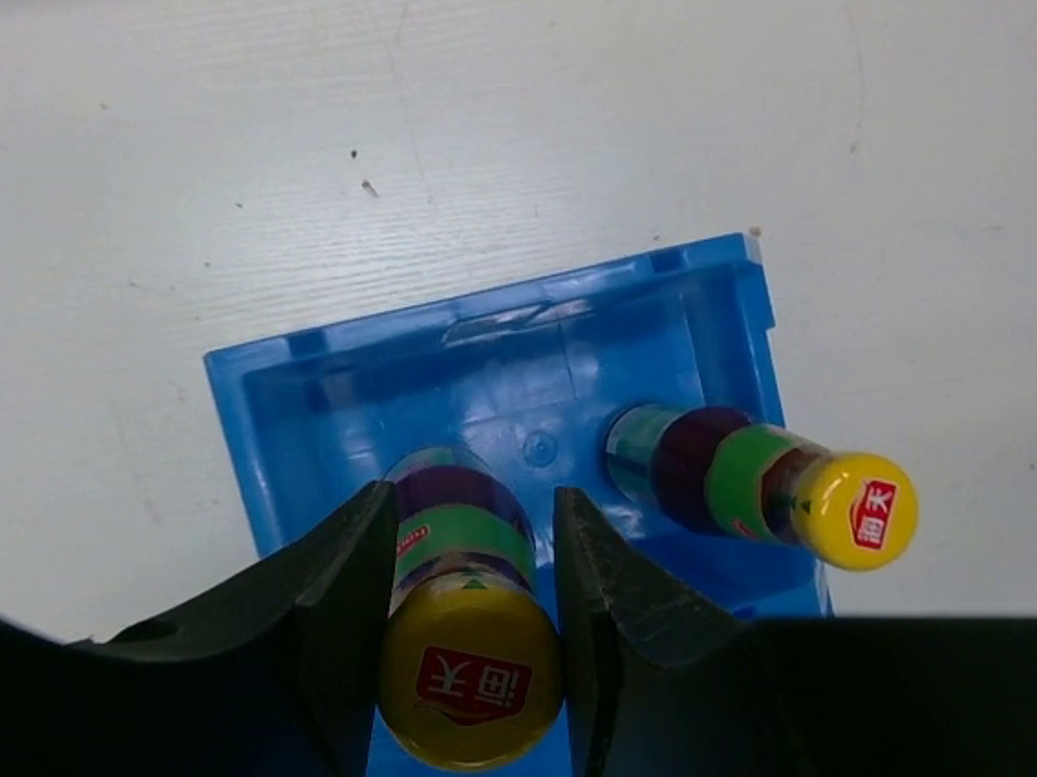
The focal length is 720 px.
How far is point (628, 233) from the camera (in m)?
0.38
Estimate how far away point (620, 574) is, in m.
0.10
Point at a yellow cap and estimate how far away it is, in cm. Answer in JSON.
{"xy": [470, 666], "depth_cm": 12.4}
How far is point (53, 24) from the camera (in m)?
0.34
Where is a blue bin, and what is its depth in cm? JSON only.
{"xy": [516, 373], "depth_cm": 37.4}
